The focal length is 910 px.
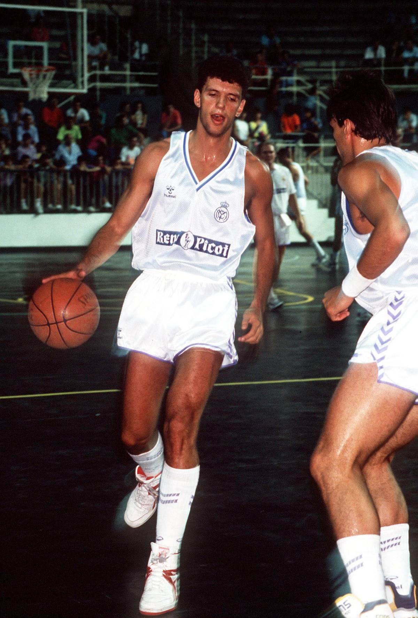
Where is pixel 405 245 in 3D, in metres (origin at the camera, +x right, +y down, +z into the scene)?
(0.73, -0.24, 3.37)

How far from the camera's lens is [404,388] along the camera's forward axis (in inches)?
128

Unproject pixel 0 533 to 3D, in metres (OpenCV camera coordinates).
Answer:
(-0.98, 1.05, 4.26)

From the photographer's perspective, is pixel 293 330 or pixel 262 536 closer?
pixel 262 536

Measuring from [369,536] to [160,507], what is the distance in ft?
3.41

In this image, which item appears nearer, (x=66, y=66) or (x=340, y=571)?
(x=340, y=571)

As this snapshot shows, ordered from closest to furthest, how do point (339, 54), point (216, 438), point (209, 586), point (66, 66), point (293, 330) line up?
point (209, 586) < point (216, 438) < point (293, 330) < point (66, 66) < point (339, 54)

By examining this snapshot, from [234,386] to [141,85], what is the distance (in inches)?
683

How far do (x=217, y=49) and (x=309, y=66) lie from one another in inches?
120

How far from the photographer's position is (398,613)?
11.0 feet

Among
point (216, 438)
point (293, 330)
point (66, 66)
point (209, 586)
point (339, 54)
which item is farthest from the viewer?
point (339, 54)

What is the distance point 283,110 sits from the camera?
80.6 feet

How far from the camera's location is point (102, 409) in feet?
21.8

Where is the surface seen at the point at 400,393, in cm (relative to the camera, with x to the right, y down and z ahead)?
(69, 30, 327)

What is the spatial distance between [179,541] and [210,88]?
2.10m

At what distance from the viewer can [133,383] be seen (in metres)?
4.24

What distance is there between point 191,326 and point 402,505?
4.10 ft

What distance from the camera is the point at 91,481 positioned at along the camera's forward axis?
506cm

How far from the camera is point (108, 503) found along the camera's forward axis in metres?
4.74

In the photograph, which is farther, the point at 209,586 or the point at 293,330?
the point at 293,330

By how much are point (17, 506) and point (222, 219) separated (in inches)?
70.9

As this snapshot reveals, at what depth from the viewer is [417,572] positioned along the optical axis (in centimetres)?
385

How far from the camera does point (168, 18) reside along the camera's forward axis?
1022 inches
